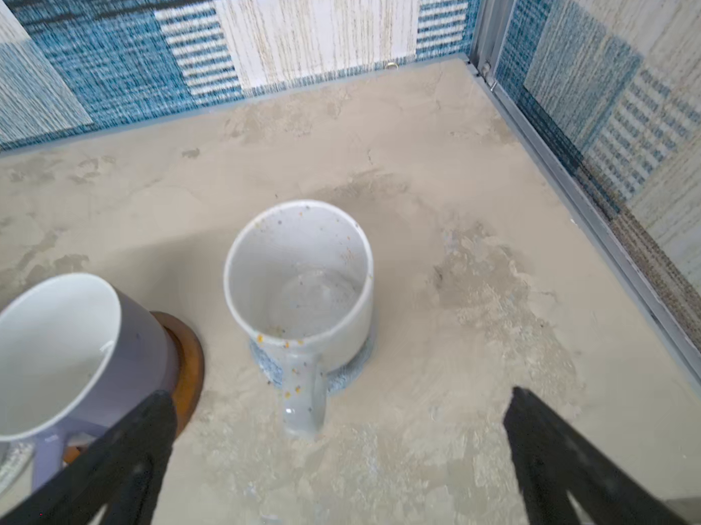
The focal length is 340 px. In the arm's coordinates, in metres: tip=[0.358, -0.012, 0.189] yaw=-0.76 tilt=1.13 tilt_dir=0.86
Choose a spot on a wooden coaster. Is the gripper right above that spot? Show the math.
Wooden coaster: pixel (187, 357)
Spot straight below the gripper: (367, 471)
Offset right in the image ≈ -0.140 m
Offset up in the image ≈ 0.068 m
Image right, in the arm's axes = (cos(yaw), sin(yaw)) = (cos(-0.76), sin(-0.76)) = (0.725, -0.689)
Image up, in the arm's axes = (-sin(yaw), cos(yaw)) = (0.689, 0.725)
Move = offset right * image right + offset up * image up = -0.140 * (0.725, -0.689) + 0.068 * (0.689, 0.725) = (-0.055, 0.146) m
Target = tip + move = (0.358, -0.012) + (-0.055, 0.146) = (0.303, 0.134) m
Length of the move = sqrt((-0.055)^2 + 0.146^2) = 0.156 m
Lined up (within 0.02 m)? 0.156 >= 0.02, so no
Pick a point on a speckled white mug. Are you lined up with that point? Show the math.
Speckled white mug: pixel (302, 283)
Spot straight below the gripper: (367, 471)
Offset right in the image ≈ -0.050 m
Offset up in the image ≈ 0.121 m
Image right, in the arm's axes = (cos(yaw), sin(yaw)) = (cos(-0.76), sin(-0.76)) = (0.725, -0.689)
Image up, in the arm's axes = (-sin(yaw), cos(yaw)) = (0.689, 0.725)
Move = offset right * image right + offset up * image up = -0.050 * (0.725, -0.689) + 0.121 * (0.689, 0.725) = (0.047, 0.122) m
Target = tip + move = (0.358, -0.012) + (0.047, 0.122) = (0.405, 0.110) m
Length of the move = sqrt(0.047^2 + 0.122^2) = 0.131 m
Lined up (within 0.02 m)? 0.131 >= 0.02, so no
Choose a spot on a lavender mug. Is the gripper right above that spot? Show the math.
Lavender mug: pixel (71, 367)
Spot straight below the gripper: (367, 471)
Offset right in the image ≈ -0.216 m
Offset up in the image ≈ 0.056 m
Image right, in the arm's axes = (cos(yaw), sin(yaw)) = (cos(-0.76), sin(-0.76)) = (0.725, -0.689)
Image up, in the arm's axes = (-sin(yaw), cos(yaw)) = (0.689, 0.725)
Move = offset right * image right + offset up * image up = -0.216 * (0.725, -0.689) + 0.056 * (0.689, 0.725) = (-0.118, 0.189) m
Target = tip + move = (0.358, -0.012) + (-0.118, 0.189) = (0.240, 0.177) m
Length of the move = sqrt((-0.118)^2 + 0.189^2) = 0.223 m
Lined up (within 0.02 m)? 0.223 >= 0.02, so no
